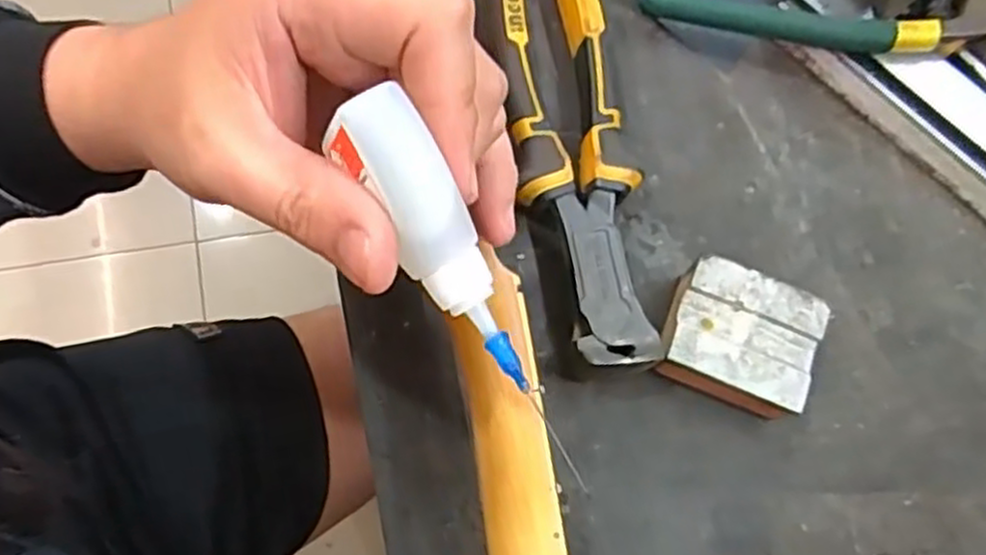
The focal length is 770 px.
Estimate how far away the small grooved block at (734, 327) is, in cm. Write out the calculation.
Edge pixels: (669, 310), (813, 371)
Physical size ≈ 6.8 cm
Apparent size = √((813 − 669)² + (371 − 310)²) = 156 px
Depth = focal length × physical size / apparent size = 770 × 6.8 / 156 = 33.6 cm
